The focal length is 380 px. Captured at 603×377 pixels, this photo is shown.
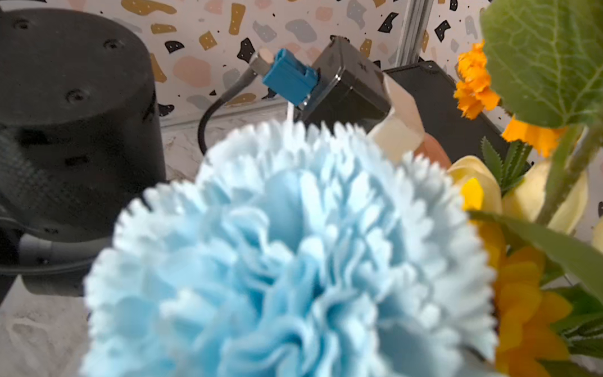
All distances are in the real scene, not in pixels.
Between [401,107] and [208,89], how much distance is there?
0.598 meters

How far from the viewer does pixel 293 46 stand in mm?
677

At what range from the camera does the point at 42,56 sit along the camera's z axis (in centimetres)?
13.4

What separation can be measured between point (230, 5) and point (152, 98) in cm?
51.7

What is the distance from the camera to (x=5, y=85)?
12.6cm

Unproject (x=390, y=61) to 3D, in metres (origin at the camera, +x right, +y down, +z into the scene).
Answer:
(0.190, -0.249, 0.759)

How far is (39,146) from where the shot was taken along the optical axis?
12.5 cm

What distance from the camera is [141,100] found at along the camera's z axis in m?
0.134

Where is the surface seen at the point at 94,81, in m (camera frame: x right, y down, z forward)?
(-0.064, -0.032, 0.131)

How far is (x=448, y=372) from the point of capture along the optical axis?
4.5 centimetres

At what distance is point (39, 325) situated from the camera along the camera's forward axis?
45.0 cm

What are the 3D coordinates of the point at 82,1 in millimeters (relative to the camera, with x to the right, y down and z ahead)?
(-281, -232, 545)

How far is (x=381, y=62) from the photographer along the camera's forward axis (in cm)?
75.4

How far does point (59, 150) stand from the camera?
12.8 cm

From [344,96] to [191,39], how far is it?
0.550 metres
